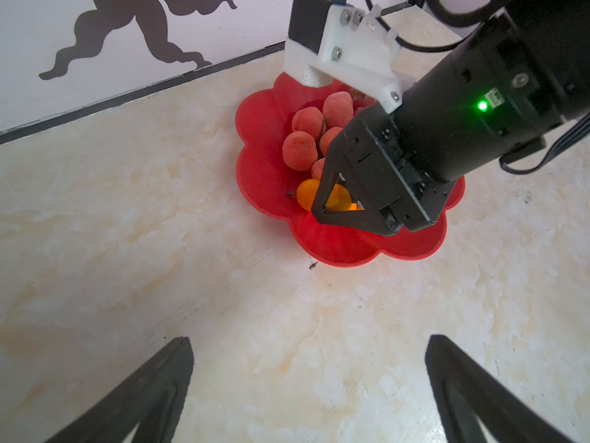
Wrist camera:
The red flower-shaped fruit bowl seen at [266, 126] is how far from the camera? about 28.4 cm
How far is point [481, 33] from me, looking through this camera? about 10.0 cm
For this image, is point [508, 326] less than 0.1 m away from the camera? nope
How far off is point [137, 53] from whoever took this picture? about 32.4 cm
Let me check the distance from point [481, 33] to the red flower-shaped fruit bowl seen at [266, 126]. about 21.7 cm
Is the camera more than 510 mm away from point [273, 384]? nope
